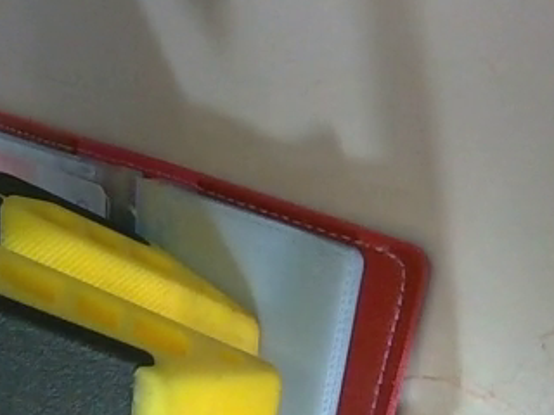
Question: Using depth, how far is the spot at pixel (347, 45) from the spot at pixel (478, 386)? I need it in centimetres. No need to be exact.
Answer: 7 cm.

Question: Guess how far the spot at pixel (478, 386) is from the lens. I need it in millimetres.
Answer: 127 mm.

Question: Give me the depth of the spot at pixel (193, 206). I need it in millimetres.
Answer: 153 mm.

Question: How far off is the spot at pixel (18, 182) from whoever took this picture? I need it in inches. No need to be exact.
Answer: 6 in.

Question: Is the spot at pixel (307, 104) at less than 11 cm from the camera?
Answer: No.

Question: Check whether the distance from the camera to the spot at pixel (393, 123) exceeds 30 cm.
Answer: No.

